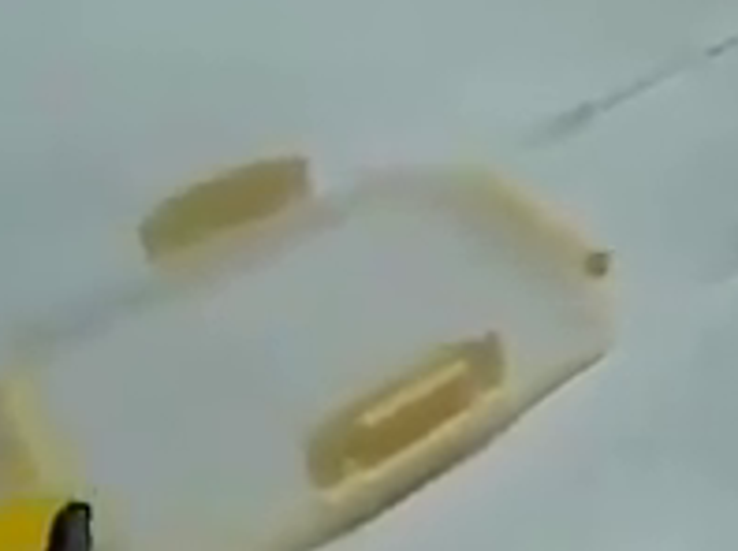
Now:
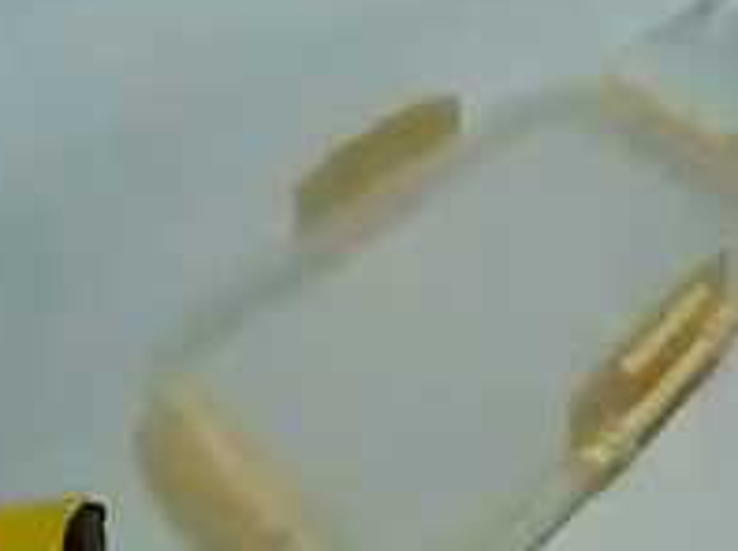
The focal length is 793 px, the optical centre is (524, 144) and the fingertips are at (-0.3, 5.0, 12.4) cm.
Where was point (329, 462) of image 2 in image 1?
[124, 467]
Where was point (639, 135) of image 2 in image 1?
[482, 222]
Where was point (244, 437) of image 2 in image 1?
[58, 437]
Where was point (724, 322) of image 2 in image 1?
[506, 398]
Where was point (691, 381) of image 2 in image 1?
[460, 448]
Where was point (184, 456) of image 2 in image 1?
[8, 448]
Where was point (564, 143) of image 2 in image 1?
[411, 219]
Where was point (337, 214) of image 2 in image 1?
[171, 253]
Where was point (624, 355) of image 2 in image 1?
[365, 410]
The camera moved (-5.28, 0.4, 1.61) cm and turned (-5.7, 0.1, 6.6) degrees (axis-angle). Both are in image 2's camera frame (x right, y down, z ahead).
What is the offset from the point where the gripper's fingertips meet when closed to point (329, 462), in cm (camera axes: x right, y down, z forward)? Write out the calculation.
Match in image 1: (124, 467)
Lens distortion: too large to triangulate
Estimated depth ≈ 17.6 cm
Right of the camera ≈ -4.7 cm
Down from the camera ≈ 7.7 cm
From the fingertips = (right, down, depth) − fingertips = (-4.7, 7.7, 17.6) − (-0.3, 5.0, 12.4) = (-4.4, 2.7, 5.2) cm
Between the fingers? no
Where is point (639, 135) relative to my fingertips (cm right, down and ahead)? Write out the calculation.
Match in image 1: (482, 222)
Lens distortion: small
With the camera's turn undone = (482, 222) rotated by (5.7, -0.1, -6.6) degrees = (486, 147)
Parallax in x = 486 − 639 = -153 px
Pixels from centre = 486 − 524 = -38 px
Depth = (focal length × move right − pixels from centre × move ahead) ÷ parallax = (793 × (-5.28) − (-38) × 1.61) ÷ (-153) = (-4187.04 − (-61.18)) ÷ (-153) = -4125.86 ÷ (-153) = 27.0 cm
Right of the camera = (x − centre x) × depth ÷ focal length = (639 − 524) × 27.0 ÷ 793 = 3.9 cm
Down from the camera = (y − centre y) × depth ÷ focal length = (135 − 144) × 27.0 ÷ 793 = -0.3 cm
From the fingertips = (right, down, depth) − fingertips = (3.9, -0.3, 27.0) − (-0.3, 5.0, 12.4) = (4.2, -5.3, 14.6) cm
Between the fingers? no
